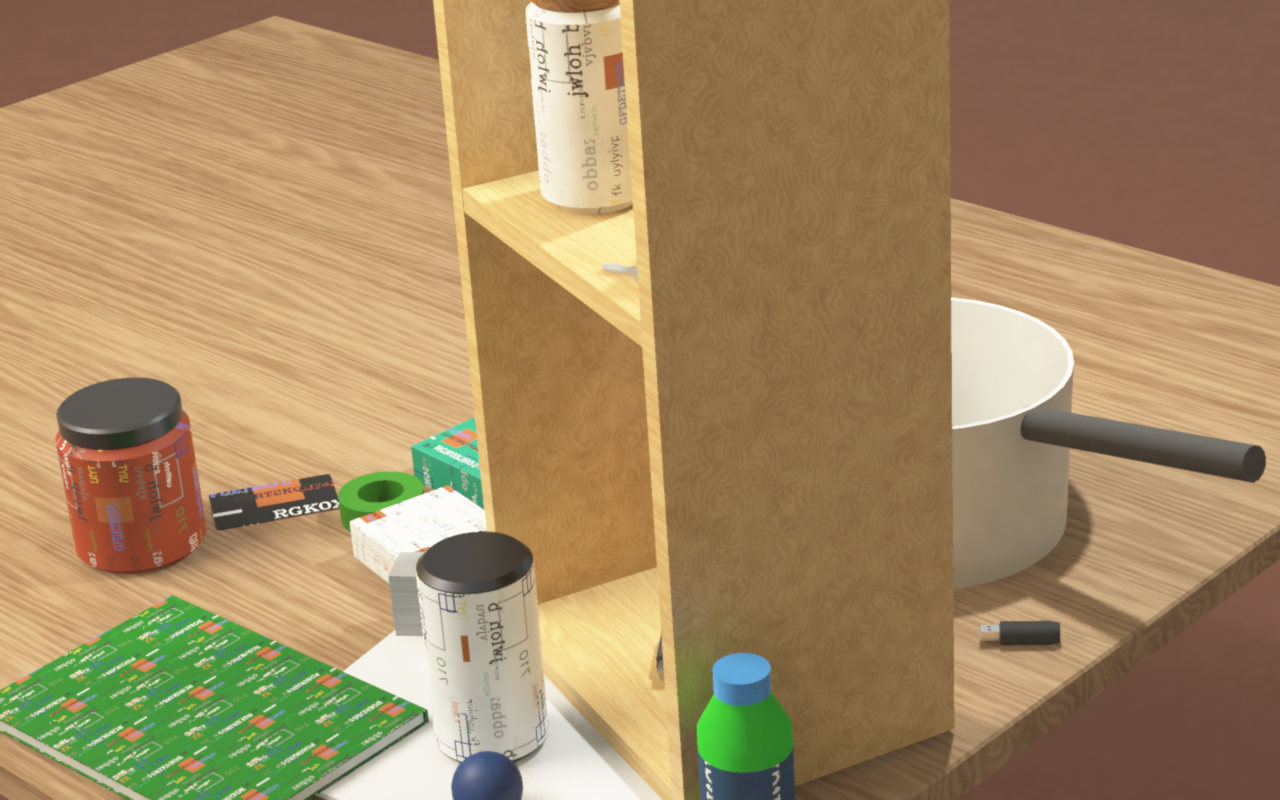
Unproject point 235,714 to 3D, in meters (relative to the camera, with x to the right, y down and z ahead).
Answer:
(-0.239, 0.185, 1.497)

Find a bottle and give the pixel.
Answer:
(745, 735)

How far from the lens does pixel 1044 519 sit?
1.61 metres

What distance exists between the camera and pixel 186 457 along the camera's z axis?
5.484ft

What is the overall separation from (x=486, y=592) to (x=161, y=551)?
14.25 inches

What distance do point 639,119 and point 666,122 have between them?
0.01m

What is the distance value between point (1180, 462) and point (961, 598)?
7.29 inches

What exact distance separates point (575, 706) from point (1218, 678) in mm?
1495

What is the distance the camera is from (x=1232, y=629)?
2.91 m

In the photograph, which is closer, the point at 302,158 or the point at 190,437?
the point at 190,437

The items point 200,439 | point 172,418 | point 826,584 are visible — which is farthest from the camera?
point 200,439

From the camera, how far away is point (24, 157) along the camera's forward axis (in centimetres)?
241.7

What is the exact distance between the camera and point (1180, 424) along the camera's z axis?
70.15 inches

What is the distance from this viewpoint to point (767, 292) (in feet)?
4.20

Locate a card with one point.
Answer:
(274,502)

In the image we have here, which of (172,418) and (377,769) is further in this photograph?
(172,418)

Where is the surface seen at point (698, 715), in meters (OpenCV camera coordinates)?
(0.031, 0.169, 1.362)

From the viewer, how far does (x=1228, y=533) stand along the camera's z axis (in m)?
1.64

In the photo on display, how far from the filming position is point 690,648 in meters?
1.34
